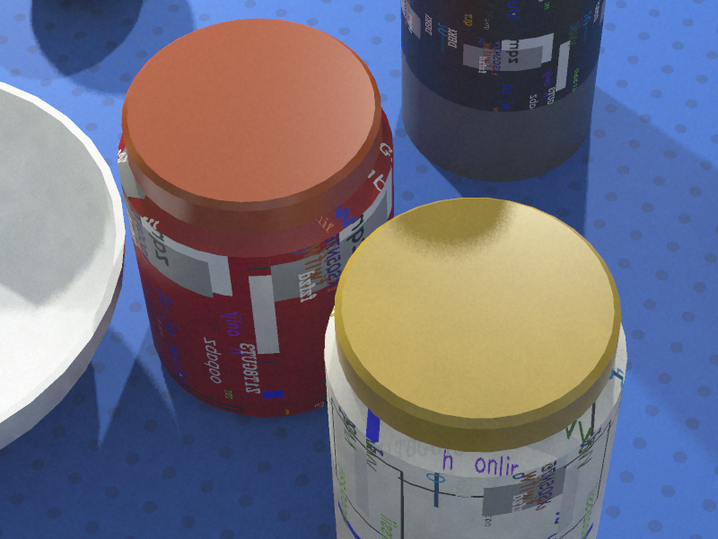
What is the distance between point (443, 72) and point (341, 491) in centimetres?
19.3

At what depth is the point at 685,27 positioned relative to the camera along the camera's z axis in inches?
28.37

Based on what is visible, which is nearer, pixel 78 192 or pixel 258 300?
pixel 258 300

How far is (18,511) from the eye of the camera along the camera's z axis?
0.589 m

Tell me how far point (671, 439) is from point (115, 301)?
19.7 centimetres

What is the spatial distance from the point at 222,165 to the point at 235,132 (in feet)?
0.045

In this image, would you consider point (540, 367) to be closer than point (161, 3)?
Yes

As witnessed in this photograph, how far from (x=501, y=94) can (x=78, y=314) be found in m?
0.172

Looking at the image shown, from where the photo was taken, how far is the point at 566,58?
0.627 meters

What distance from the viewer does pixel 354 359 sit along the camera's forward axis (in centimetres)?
44.8

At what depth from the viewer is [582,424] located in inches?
17.85

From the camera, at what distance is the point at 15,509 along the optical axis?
58.9 centimetres

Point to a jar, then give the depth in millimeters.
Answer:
[251, 204], 518 millimeters

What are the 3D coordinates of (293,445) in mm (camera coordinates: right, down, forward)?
(-23, 61, 602)

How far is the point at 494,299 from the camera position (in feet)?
1.500

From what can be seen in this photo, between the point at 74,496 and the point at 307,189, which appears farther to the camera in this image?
the point at 74,496

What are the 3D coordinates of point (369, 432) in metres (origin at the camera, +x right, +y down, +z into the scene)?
(0.003, 0.043, 0.455)

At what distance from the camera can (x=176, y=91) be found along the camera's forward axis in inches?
21.49
